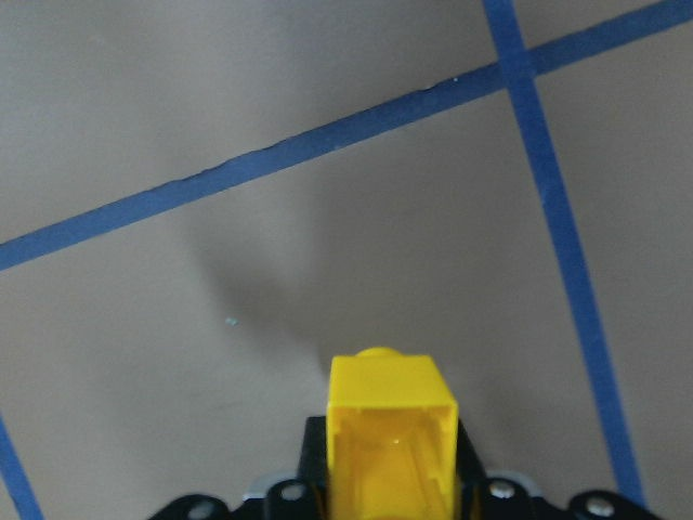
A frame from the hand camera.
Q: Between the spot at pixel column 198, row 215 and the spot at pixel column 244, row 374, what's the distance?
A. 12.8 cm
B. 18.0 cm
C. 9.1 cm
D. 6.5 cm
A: D
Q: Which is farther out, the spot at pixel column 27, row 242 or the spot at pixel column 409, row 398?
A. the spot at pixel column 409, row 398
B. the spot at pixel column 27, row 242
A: B
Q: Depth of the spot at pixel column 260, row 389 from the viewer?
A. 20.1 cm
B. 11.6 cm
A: A
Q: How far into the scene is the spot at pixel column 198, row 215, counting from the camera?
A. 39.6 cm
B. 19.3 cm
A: B
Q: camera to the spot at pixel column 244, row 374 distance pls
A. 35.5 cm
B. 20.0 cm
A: B
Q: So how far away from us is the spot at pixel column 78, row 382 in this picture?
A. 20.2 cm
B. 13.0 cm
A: A
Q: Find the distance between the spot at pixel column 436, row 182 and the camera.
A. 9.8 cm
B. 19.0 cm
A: B
